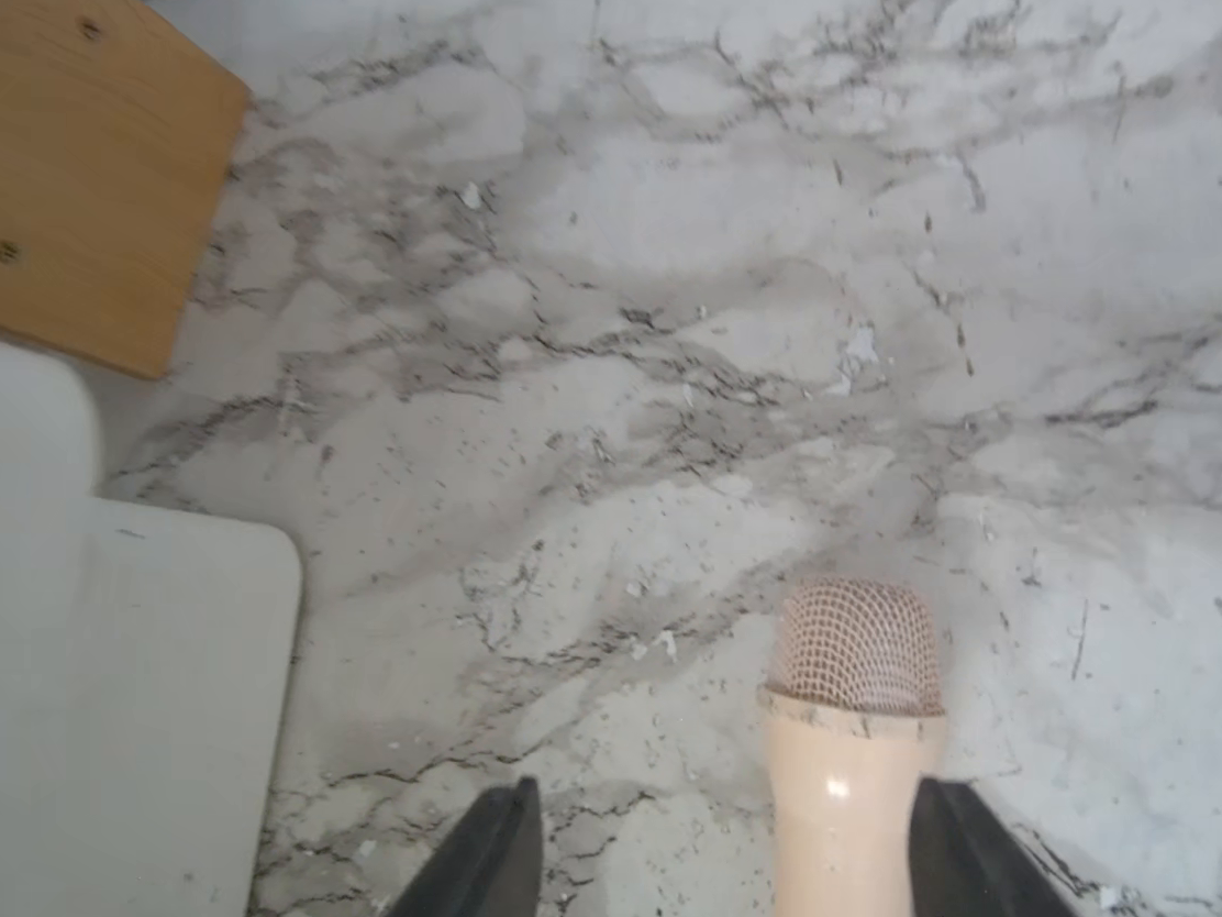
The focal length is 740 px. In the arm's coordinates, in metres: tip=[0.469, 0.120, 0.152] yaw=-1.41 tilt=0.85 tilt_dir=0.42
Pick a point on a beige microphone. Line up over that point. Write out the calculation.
Beige microphone: pixel (856, 728)
Spot straight below the gripper: (813, 777)
Error right in the image: about 0.011 m
Error up in the image: about 0.010 m
Image right, in the arm's axes = (cos(yaw), sin(yaw)) = (cos(-1.41), sin(-1.41)) = (0.160, -0.987)
Image up, in the arm's axes = (-sin(yaw), cos(yaw)) = (0.987, 0.160)
Move = error right * image right + error up * image up = 0.011 * (0.160, -0.987) + 0.010 * (0.987, 0.160) = (0.012, -0.009) m
Goal = tip + move = (0.469, 0.120) + (0.012, -0.009) = (0.481, 0.111) m
Length of the move = sqrt(0.012^2 + (-0.009)^2) = 0.015 m
Lined up before moving (within 0.02 m)? 0.015 < 0.02, so yes
